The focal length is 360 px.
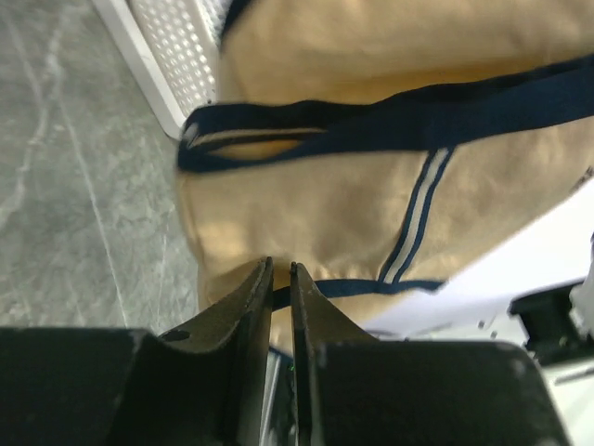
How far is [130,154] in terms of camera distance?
0.344m

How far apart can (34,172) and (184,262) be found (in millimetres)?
173

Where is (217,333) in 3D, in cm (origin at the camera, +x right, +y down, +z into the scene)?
(-1.6, 2.3, 7.6)

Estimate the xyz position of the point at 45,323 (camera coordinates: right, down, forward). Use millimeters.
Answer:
(-151, 59, 217)

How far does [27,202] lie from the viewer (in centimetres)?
22.7

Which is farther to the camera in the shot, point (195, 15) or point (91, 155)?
point (195, 15)

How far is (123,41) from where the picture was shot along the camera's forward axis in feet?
1.220

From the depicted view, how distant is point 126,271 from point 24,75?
0.519ft

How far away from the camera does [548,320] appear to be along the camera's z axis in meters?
0.460

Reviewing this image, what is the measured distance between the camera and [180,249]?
0.383 meters

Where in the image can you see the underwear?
(353, 213)

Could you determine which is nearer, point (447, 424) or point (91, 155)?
point (447, 424)

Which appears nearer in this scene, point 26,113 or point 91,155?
point 26,113

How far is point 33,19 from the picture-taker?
0.275 meters

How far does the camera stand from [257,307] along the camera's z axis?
0.337 feet

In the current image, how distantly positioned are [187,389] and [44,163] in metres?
0.260

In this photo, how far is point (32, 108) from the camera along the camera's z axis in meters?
0.251

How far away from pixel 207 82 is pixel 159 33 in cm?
7.7
